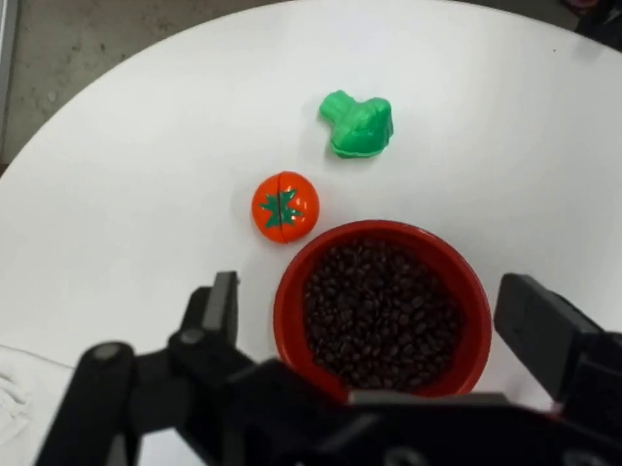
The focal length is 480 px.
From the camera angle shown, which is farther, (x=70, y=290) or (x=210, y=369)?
(x=70, y=290)

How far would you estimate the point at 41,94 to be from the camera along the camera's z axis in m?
1.460

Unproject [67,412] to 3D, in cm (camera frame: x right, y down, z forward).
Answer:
(-4.5, 3.3, 8.5)

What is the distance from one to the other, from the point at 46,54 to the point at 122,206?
1282mm

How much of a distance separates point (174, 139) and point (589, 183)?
36.0cm

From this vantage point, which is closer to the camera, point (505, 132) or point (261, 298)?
point (505, 132)

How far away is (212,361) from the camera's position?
0.104m

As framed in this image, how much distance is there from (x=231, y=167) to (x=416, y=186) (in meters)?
0.170

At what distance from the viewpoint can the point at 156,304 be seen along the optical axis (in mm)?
472

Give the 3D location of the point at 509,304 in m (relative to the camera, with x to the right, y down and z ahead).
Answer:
(0.063, 0.023, 0.158)

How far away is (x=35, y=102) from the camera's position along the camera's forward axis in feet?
4.810

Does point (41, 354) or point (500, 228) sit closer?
point (500, 228)

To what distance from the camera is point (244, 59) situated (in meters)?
0.437

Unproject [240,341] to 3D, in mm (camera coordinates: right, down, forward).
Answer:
(-68, 105, 456)

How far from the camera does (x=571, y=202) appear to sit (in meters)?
0.394

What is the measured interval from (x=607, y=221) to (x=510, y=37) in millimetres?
164

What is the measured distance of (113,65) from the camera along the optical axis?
1405mm

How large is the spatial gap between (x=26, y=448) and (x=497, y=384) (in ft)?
1.608

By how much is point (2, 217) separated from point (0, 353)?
0.153 meters

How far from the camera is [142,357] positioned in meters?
0.110

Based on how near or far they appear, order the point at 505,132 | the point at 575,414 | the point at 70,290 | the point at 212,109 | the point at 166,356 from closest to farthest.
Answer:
the point at 575,414, the point at 166,356, the point at 505,132, the point at 212,109, the point at 70,290

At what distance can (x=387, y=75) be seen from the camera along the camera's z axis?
0.413 metres

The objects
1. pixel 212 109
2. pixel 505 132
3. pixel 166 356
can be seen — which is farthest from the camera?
pixel 212 109
